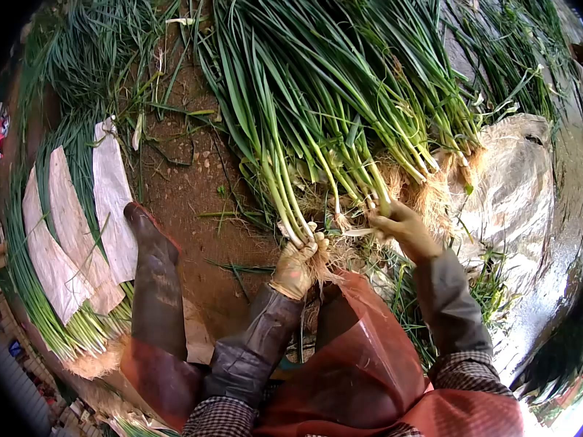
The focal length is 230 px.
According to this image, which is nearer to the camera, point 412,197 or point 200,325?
point 412,197

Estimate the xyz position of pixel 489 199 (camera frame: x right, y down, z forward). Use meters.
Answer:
(0.616, -0.061, 0.493)

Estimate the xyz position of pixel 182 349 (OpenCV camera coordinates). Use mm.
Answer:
(-230, 269, 366)

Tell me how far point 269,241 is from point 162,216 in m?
0.33

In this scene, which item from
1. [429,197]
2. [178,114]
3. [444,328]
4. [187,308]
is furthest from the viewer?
[187,308]

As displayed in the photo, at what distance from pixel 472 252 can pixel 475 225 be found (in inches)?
3.46

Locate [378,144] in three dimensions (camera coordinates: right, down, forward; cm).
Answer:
(20.6, -17.7, 48.6)

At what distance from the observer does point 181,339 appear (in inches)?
15.29

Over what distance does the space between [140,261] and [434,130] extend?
0.84 meters

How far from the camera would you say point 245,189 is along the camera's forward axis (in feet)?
1.79

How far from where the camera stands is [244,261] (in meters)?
0.59

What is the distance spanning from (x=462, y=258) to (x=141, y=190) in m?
0.99

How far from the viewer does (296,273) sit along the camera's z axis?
385mm

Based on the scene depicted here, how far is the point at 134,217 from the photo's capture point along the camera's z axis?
517 millimetres

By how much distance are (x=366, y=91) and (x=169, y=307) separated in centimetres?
63.7

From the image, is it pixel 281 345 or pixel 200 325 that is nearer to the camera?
pixel 281 345

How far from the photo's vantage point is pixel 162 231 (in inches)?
22.86

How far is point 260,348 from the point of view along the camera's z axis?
32.1cm

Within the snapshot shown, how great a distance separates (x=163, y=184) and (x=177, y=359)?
0.45 metres

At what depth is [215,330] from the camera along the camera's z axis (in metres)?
0.66

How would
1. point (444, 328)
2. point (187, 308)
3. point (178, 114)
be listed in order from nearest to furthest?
point (444, 328)
point (178, 114)
point (187, 308)

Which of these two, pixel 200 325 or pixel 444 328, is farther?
pixel 200 325

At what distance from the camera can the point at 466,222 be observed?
516 millimetres
